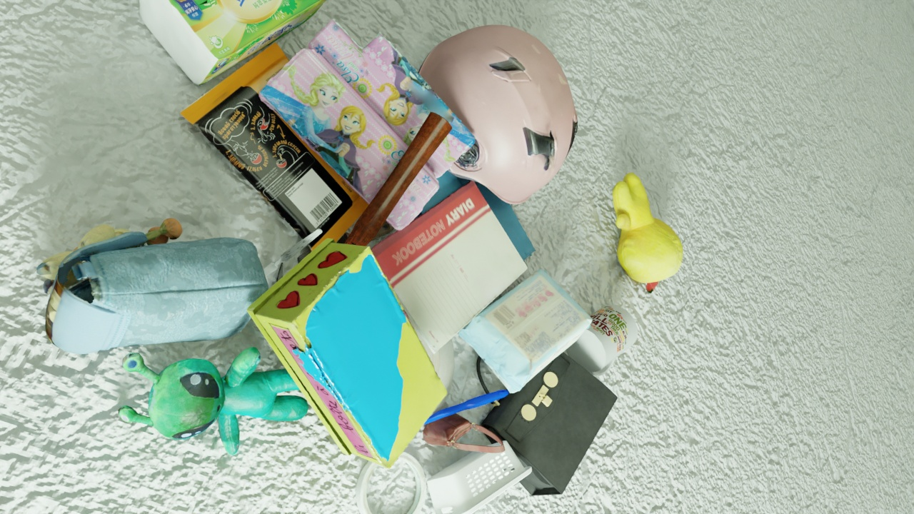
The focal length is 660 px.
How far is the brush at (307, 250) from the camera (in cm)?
81.4
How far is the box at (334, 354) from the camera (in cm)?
68.7
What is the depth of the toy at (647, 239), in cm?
111.8
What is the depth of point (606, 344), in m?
0.988
